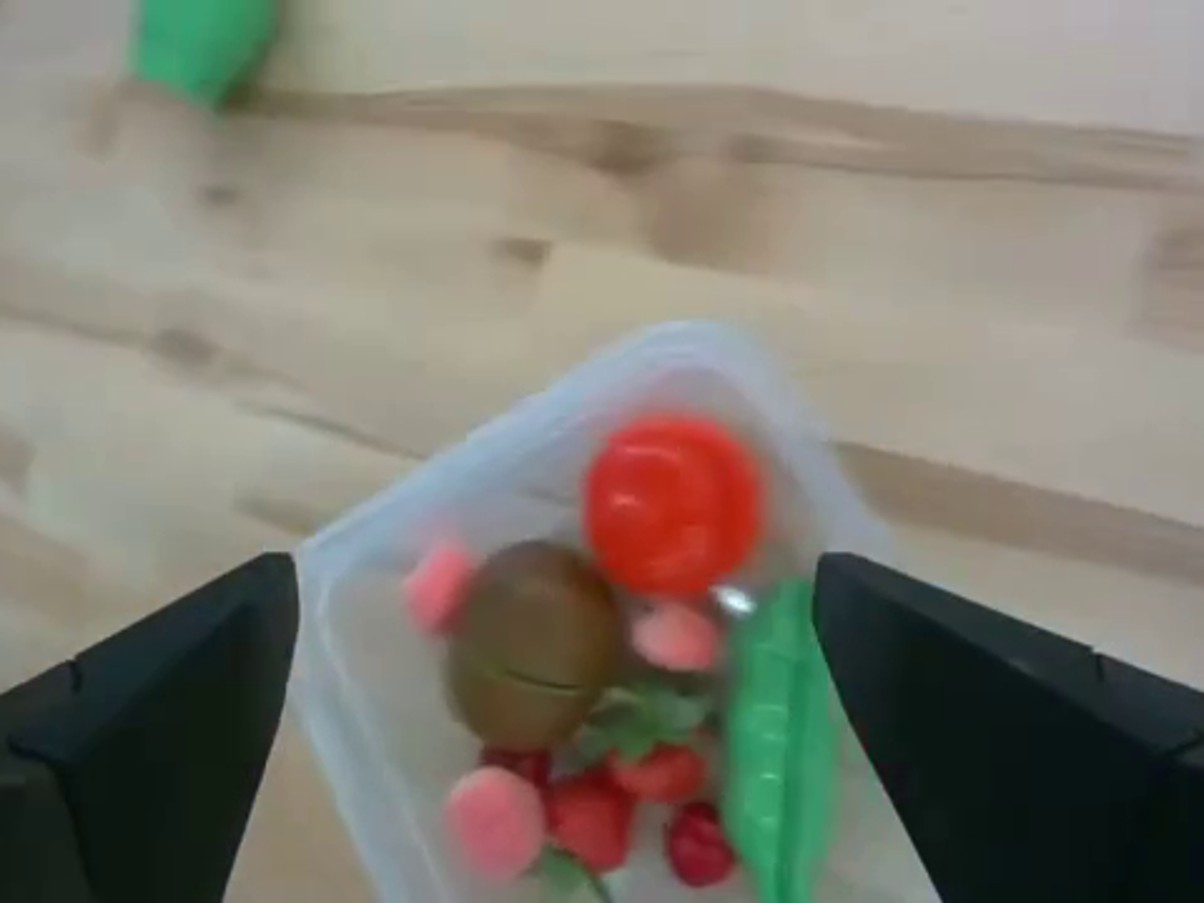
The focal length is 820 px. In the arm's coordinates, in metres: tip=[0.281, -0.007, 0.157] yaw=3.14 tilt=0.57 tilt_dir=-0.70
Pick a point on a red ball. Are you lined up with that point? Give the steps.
Red ball: at (673, 502)
Going straight down, the gripper lands at: (748, 517)
Gap right in the picture ≈ -0.018 m
Gap up in the picture ≈ 0.004 m
Picture right, in the arm's axes = (cos(yaw), sin(yaw)) = (cos(3.14), sin(3.14)) = (-1.000, 0.002)
Picture up, in the arm's axes = (-sin(yaw), cos(yaw)) = (-0.002, -1.000)
Move = gap right × picture right + gap up × picture up = -0.018 × (-1.000, 0.002) + 0.004 × (-0.002, -1.000) = (0.018, -0.004) m
Target = tip + move = (0.281, -0.007) + (0.018, -0.004) = (0.299, -0.011) m
Distance to move = √(0.018² + (-0.004)²) = 0.018 m
Lined up (within 0.02 m)? 0.018 < 0.02, so yes
